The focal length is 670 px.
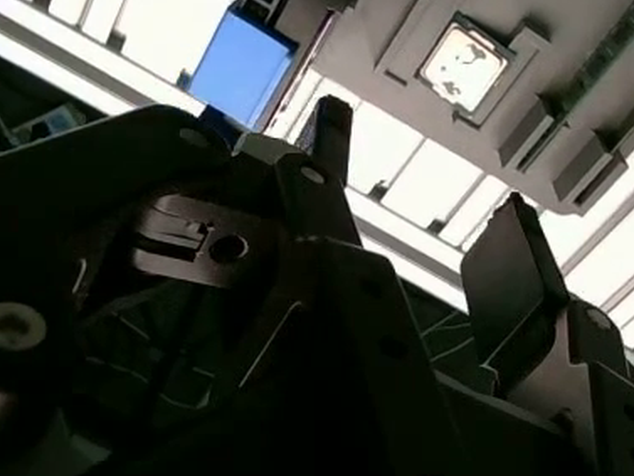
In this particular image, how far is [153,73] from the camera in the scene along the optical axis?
1.164 ft

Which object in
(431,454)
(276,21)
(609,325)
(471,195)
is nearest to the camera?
(431,454)

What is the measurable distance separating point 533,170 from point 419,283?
0.100 meters

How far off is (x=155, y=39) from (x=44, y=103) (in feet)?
3.424

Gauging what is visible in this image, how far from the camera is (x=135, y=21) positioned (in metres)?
0.341

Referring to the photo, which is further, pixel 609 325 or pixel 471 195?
pixel 471 195

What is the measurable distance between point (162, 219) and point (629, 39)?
0.835ft

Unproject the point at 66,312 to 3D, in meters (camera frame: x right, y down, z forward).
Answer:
(-0.026, 0.008, 0.071)

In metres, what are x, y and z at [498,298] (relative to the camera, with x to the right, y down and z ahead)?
(0.038, 0.013, 0.138)

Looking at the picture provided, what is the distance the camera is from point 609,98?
319mm

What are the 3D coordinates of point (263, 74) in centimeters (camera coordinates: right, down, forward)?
(-1.4, -4.3, 17.7)

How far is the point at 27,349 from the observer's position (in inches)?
2.59

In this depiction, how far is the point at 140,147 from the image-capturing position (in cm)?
10.1

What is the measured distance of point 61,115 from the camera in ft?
4.220

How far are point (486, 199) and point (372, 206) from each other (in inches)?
2.55

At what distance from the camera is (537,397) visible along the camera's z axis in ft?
0.359

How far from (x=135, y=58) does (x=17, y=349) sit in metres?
0.311

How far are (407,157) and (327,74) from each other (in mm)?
65

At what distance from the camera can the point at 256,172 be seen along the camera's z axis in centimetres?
11.7

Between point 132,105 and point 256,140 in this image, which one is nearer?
point 256,140

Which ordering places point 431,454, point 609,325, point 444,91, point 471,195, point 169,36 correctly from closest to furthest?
point 431,454, point 609,325, point 444,91, point 169,36, point 471,195

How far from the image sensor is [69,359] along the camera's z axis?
67mm

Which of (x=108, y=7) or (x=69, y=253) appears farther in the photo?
(x=108, y=7)
